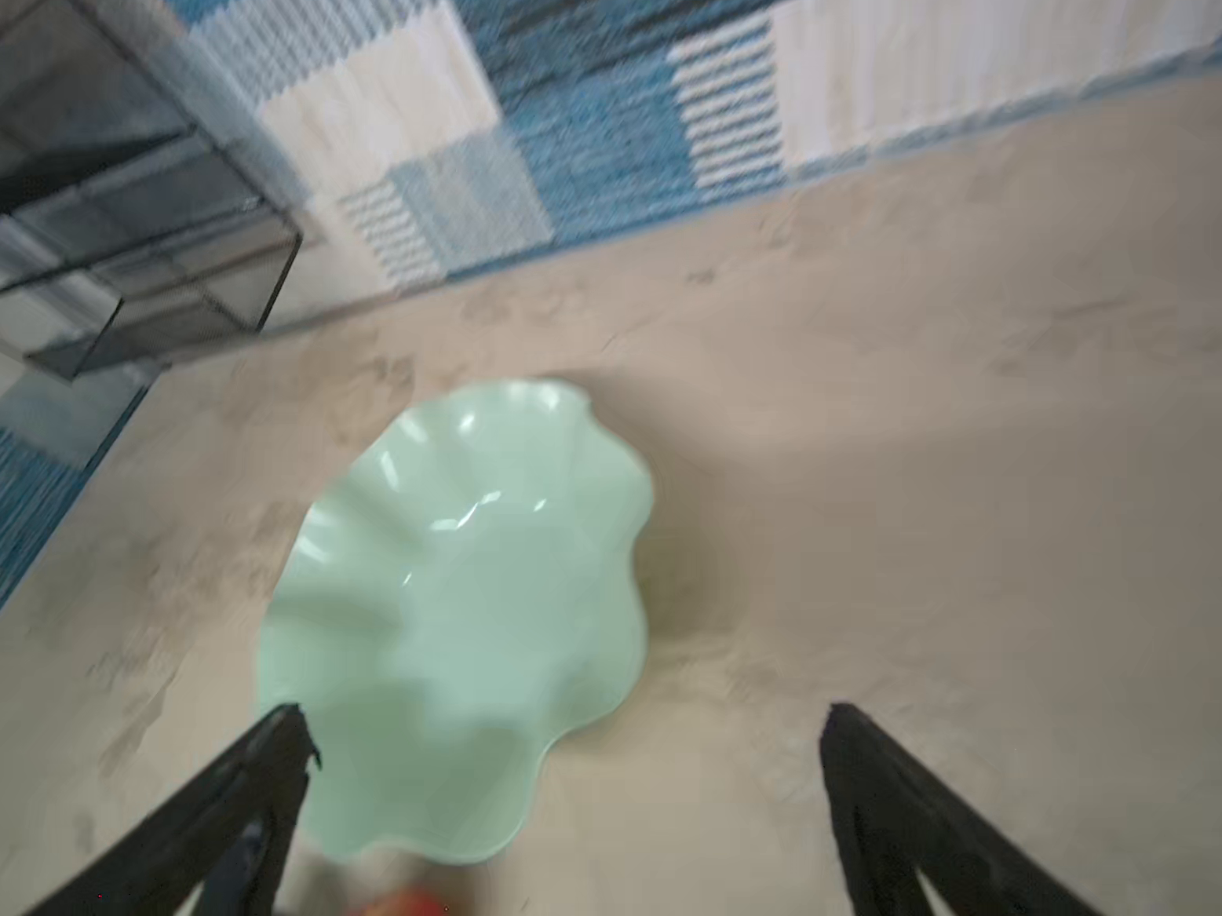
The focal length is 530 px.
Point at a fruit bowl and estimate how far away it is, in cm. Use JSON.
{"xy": [451, 639], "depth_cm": 31.4}
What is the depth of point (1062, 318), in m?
0.276
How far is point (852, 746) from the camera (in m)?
0.086
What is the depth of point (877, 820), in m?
0.080
